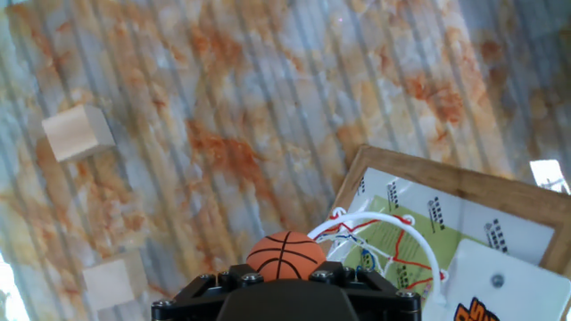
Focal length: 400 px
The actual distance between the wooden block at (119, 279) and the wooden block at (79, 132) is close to 20.7 centimeters.
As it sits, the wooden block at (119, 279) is 6.4 centimeters tall.
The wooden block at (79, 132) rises 6.3 centimeters from the table.
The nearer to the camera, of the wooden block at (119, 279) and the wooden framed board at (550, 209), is the wooden framed board.
